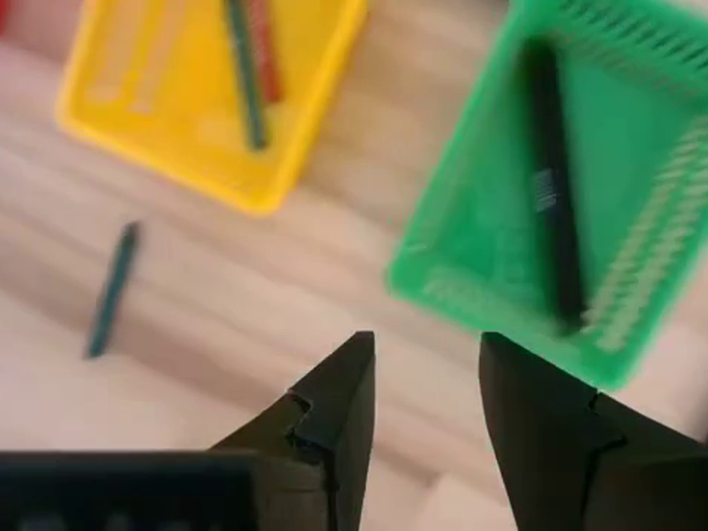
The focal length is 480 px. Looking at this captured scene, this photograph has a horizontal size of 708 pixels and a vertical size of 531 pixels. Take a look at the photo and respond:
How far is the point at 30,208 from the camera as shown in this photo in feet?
0.996

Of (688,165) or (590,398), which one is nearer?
(590,398)

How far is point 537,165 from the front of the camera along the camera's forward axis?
238 mm

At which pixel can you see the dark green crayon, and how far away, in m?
(112, 288), 0.297 m

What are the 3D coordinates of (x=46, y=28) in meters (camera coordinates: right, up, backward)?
(-0.177, 0.137, -0.288)

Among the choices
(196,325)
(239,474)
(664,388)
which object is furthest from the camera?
(196,325)

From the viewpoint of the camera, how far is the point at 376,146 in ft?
0.857

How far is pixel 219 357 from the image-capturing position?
0.292 meters

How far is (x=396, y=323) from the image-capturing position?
10.64 inches

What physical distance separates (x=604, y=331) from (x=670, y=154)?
0.320 ft

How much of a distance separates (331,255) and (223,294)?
0.226 feet

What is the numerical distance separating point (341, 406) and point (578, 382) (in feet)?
0.131

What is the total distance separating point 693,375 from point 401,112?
21.2cm

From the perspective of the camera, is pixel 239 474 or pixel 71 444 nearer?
pixel 239 474

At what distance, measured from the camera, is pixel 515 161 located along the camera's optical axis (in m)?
0.245

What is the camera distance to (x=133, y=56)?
246mm

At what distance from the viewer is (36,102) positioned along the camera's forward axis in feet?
0.967

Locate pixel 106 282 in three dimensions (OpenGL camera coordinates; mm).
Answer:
(-149, -10, -299)

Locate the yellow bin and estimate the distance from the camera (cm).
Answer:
(140, 133), 25.7 cm
